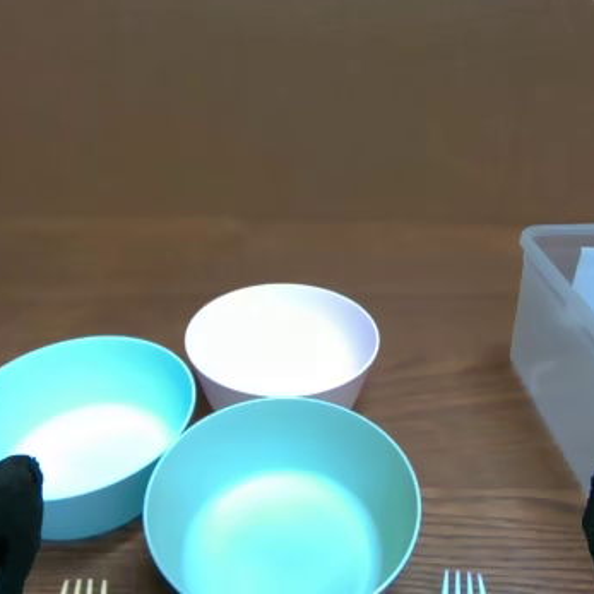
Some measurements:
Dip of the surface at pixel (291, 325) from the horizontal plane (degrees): 59
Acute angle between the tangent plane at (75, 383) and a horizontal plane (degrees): 70
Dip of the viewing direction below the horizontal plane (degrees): 31
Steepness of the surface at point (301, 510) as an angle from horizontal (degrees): 4
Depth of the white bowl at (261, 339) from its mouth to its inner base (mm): 47
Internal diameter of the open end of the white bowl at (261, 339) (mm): 114
